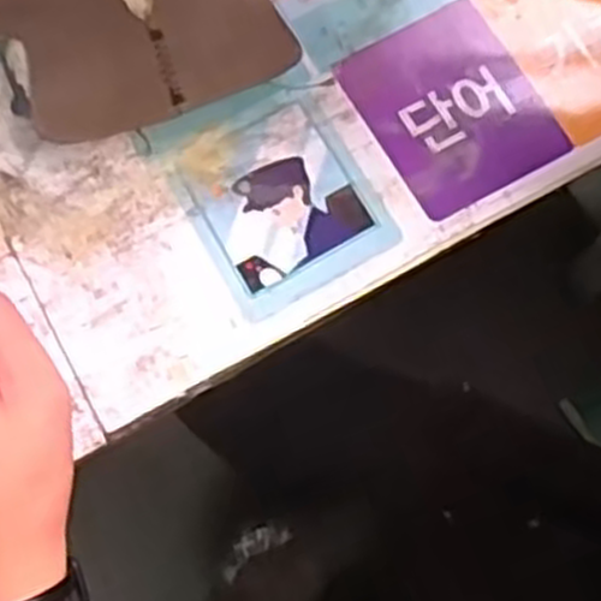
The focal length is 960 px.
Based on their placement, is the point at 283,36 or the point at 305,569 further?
the point at 305,569

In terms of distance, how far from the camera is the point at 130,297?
0.389 m

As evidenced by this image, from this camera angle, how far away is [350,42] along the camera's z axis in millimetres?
417

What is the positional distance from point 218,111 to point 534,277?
31.44 inches

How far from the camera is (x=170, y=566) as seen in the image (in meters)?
1.101

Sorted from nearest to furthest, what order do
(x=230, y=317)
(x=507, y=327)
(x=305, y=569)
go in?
(x=230, y=317) < (x=305, y=569) < (x=507, y=327)

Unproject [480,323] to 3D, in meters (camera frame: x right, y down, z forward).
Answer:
(0.217, 0.028, 1.166)

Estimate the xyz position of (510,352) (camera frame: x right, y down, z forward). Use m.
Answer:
(0.252, 0.062, 1.160)

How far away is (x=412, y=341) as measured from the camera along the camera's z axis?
46.37 inches

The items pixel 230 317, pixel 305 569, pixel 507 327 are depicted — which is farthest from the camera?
pixel 507 327

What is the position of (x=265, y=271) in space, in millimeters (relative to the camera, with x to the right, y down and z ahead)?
(-14, -12, 390)

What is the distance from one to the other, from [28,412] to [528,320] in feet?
2.953

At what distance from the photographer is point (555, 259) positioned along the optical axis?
1.133 metres

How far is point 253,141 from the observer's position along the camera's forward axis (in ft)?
1.334

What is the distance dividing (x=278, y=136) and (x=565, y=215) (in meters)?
0.784

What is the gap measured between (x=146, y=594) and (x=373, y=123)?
815 millimetres

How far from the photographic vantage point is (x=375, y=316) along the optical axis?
3.865ft

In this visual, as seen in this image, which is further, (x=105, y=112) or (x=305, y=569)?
(x=305, y=569)

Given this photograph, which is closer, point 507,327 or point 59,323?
point 59,323

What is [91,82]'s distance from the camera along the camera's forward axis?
0.390m

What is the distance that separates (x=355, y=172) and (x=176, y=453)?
30.42 inches

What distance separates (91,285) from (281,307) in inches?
3.09

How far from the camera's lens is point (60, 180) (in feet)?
1.325
